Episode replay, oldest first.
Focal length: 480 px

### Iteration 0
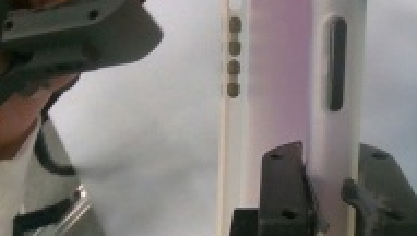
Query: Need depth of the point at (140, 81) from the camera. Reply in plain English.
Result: Somewhere near 17.2 inches.
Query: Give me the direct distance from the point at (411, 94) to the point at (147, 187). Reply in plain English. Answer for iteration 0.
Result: Somewhere around 8.1 inches.
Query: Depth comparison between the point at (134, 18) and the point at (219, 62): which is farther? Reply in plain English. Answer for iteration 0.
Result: The point at (219, 62) lies farther out.

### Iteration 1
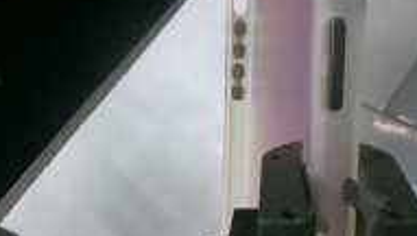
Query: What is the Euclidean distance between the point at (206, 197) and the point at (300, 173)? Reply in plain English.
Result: Roughly 11.9 inches.
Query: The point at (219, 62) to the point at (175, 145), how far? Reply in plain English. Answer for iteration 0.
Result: approx 2.9 inches
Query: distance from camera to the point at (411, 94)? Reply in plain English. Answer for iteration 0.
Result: Approximately 10.6 inches.
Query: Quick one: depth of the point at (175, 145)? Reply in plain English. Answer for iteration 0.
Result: About 14.6 inches.
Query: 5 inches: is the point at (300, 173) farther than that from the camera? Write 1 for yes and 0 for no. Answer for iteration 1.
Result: 0
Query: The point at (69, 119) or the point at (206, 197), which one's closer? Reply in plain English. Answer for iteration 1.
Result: It looks like the point at (206, 197) is nearer.
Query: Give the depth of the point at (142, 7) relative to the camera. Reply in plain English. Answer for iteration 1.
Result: About 55.6 inches.
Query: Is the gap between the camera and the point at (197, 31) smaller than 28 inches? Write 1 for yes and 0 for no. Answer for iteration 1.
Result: 1
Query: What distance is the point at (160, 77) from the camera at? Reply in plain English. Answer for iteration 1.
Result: 19.6 inches.
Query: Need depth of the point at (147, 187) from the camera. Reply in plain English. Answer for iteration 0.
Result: 14.6 inches from the camera.
